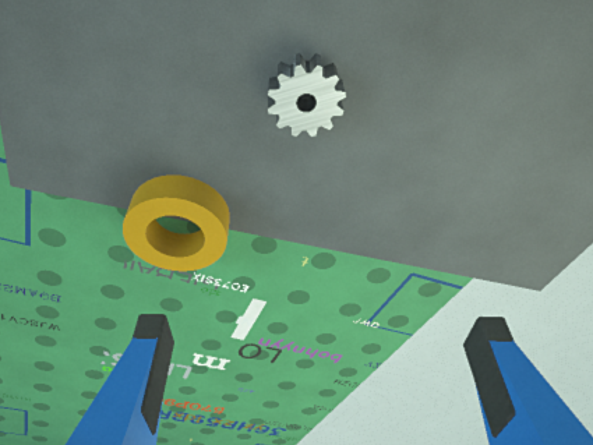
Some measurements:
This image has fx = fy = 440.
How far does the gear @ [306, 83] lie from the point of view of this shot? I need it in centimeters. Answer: Around 19 centimeters.
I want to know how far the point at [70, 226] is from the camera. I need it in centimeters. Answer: I'd say 26 centimeters.
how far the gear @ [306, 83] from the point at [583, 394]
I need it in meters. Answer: About 2.68 meters.
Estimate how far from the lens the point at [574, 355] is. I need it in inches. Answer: Somewhere near 78 inches.
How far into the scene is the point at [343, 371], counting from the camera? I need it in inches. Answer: Close to 15 inches.
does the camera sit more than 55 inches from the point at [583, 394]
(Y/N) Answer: Y
